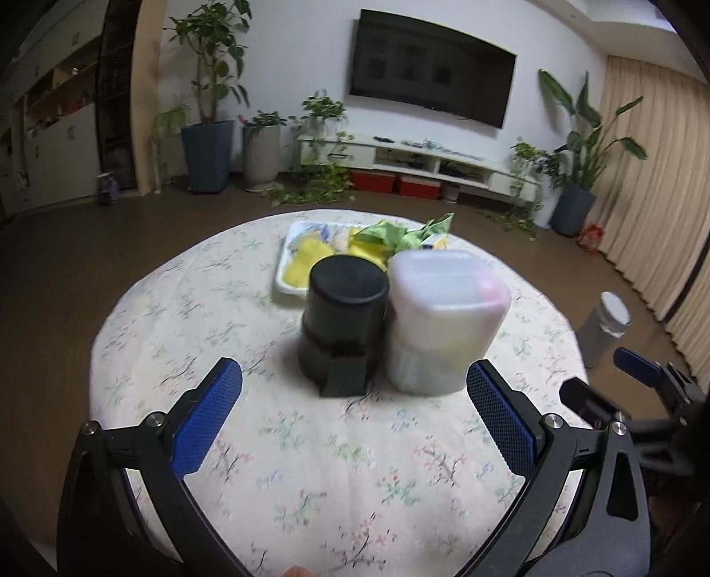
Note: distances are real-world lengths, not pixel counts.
Input: Please give distance of pixel (484, 153) from pixel (427, 129).
Output: 0.57 m
Input: How far is pixel (240, 488) located from pixel (234, 329)?
Output: 0.19 m
Input: Depth reading at pixel (234, 329)?
Output: 0.30 m
